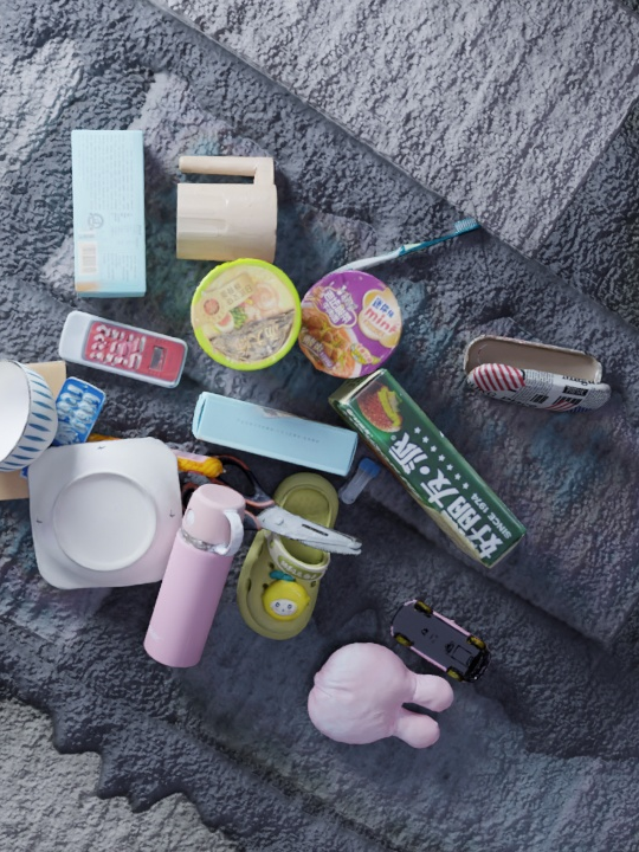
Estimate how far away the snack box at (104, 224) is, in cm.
115.6
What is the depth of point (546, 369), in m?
1.171
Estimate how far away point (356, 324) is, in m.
1.120
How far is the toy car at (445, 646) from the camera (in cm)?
124.6
